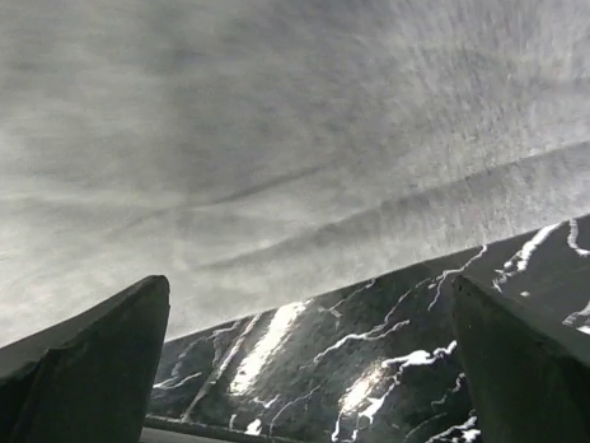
To bring the tool in line with the grey cloth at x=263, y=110, nudge it left.
To be level with the grey cloth, the gripper must still advance 27 millimetres.
